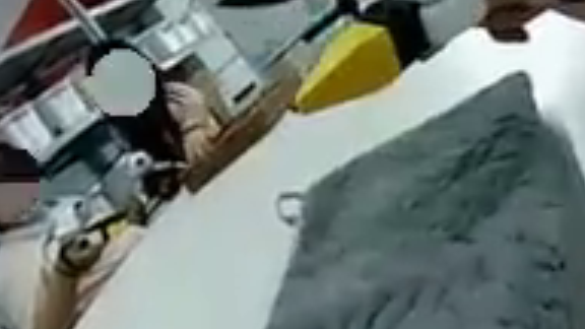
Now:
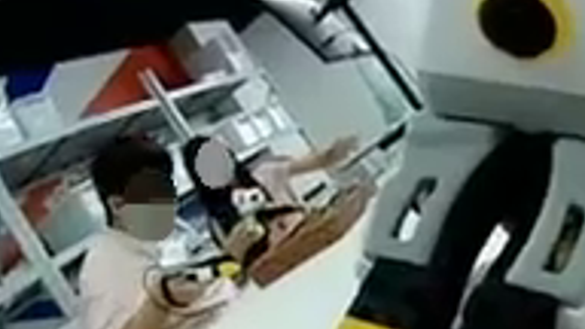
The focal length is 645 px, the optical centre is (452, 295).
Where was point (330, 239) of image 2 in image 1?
[259, 132]
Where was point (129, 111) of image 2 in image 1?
[50, 35]
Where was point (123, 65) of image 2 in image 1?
out of view
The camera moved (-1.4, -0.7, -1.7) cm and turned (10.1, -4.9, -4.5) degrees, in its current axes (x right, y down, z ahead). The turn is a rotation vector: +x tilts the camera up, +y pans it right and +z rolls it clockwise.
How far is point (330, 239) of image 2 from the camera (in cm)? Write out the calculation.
Same point in image 1: (259, 132)
Lens distortion: too large to triangulate
Estimated depth ≈ 134.6 cm
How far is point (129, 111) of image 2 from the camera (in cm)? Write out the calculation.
Same point in image 1: (50, 35)
Lens distortion: too large to triangulate
Estimated depth ≈ 329.2 cm
